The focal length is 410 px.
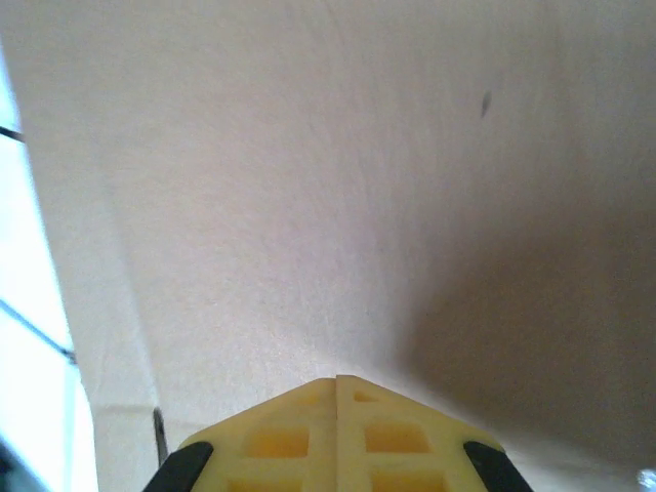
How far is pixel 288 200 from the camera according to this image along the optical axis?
12.1cm

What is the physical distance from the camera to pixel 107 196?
0.165 metres

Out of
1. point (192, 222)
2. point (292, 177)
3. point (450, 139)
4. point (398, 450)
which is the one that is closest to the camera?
point (398, 450)

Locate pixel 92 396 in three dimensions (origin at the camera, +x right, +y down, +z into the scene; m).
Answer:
(-0.114, 0.071, 0.194)

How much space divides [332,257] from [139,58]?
102 mm

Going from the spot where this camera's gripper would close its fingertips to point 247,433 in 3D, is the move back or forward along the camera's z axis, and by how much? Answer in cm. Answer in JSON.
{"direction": "back", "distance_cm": 2.5}

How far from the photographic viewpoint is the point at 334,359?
0.121 metres

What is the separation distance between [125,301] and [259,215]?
0.272 feet

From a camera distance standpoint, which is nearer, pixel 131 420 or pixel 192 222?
pixel 192 222

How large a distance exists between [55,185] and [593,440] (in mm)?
217

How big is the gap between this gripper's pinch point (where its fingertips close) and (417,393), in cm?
2.8

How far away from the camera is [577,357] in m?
0.089

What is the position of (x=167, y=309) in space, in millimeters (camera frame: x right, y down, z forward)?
(-62, 23, 156)

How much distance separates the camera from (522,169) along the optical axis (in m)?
0.089

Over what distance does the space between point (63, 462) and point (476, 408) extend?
0.233m

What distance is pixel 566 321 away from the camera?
0.291ft

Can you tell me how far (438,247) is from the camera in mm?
100

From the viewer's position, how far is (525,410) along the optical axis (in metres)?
0.096

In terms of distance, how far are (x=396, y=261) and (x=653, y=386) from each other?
60 mm

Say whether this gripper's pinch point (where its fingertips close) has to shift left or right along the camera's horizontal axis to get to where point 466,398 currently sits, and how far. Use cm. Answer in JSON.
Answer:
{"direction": "right", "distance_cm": 3.3}

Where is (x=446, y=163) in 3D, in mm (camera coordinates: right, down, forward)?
(28, -21, 96)

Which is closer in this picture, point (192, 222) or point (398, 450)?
point (398, 450)

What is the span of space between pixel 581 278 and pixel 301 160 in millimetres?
76

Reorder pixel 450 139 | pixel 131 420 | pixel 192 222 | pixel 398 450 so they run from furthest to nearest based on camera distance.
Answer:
pixel 131 420 → pixel 192 222 → pixel 450 139 → pixel 398 450

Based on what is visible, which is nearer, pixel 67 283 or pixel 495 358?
pixel 495 358

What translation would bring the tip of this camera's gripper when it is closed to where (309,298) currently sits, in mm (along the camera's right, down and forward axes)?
(-8, -20, 29)

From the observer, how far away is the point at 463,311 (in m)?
0.100
